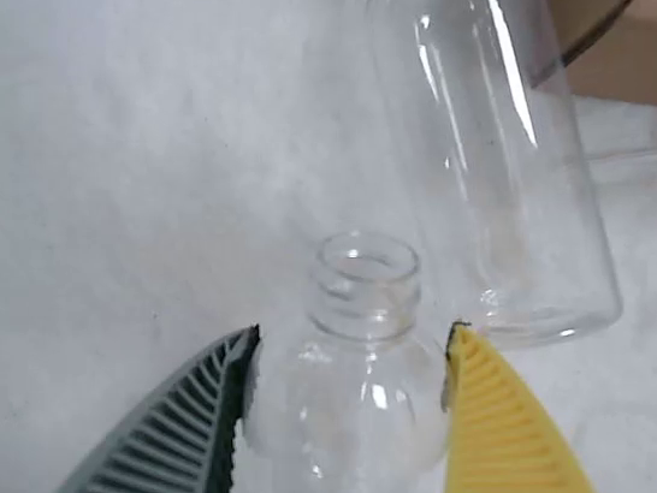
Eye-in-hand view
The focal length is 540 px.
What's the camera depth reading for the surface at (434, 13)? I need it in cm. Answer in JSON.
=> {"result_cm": 15.7}
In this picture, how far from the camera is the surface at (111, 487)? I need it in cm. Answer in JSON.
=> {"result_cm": 8.0}
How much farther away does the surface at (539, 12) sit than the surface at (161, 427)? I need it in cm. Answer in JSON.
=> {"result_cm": 6.3}
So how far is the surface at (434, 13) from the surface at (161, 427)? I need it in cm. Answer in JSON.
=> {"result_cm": 13.1}
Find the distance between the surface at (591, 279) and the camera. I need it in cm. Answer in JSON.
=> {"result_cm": 15.5}
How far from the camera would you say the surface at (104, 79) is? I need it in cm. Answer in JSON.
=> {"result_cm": 16.3}
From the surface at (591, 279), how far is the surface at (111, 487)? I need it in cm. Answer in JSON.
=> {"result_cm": 13.3}
